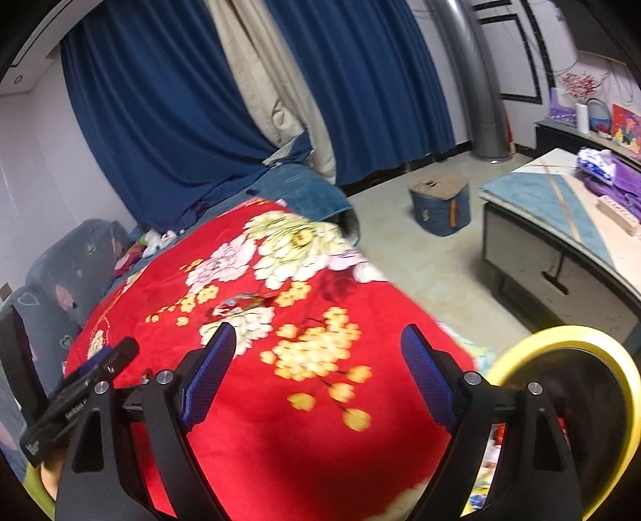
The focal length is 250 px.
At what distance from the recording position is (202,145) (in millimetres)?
1432

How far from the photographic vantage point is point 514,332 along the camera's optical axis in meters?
0.64

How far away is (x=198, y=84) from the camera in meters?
1.17

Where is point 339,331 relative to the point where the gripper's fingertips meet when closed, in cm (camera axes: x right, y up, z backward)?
(1.9, -3.1, -10.8)

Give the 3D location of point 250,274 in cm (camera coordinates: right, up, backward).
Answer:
(-10.6, -1.7, -36.9)

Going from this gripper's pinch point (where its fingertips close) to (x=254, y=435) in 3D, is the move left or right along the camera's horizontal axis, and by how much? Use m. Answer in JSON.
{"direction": "left", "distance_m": 0.055}

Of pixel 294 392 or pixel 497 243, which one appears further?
pixel 497 243

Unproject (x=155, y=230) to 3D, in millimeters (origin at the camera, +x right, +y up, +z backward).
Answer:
(-1062, 211, -1335)

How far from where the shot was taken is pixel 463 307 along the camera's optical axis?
2.691 feet

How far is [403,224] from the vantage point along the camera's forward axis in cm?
137.9

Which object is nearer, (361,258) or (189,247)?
(361,258)

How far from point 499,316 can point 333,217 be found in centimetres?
77.5

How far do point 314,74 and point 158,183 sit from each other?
1.31m

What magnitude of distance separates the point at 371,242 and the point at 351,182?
740 mm

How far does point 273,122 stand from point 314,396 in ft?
5.23

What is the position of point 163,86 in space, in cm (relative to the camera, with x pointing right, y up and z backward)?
(-106.8, 121.1, -110.0)

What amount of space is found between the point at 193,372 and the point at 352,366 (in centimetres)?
15.1

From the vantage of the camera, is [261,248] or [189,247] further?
[189,247]

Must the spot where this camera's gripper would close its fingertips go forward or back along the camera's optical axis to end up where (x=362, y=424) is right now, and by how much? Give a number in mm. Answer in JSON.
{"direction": "forward", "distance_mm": 22}

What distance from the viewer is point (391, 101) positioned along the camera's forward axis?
1.54m

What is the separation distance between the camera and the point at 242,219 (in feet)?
1.88

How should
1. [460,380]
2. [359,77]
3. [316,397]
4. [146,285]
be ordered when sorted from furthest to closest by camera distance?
[359,77], [146,285], [316,397], [460,380]

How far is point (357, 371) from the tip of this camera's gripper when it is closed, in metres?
0.09

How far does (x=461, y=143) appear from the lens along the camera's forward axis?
184.0 centimetres

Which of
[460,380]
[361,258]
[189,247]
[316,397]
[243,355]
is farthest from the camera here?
[189,247]

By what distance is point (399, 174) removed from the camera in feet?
6.37

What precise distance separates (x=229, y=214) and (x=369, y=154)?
57.45 inches
